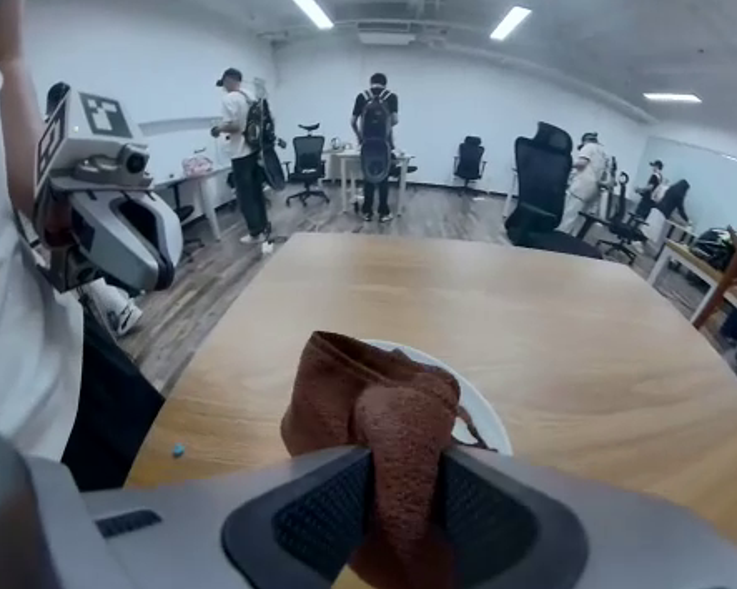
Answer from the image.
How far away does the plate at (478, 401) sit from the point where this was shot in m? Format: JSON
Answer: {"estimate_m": 0.17}
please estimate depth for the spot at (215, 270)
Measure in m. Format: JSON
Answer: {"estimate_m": 2.28}
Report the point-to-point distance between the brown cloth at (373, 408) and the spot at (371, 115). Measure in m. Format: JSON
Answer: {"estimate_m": 2.93}
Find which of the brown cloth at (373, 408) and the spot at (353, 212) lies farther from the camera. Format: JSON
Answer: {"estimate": "spot at (353, 212)"}
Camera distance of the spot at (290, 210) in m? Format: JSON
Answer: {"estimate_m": 3.83}
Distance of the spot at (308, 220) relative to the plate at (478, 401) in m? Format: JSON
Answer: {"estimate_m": 3.48}
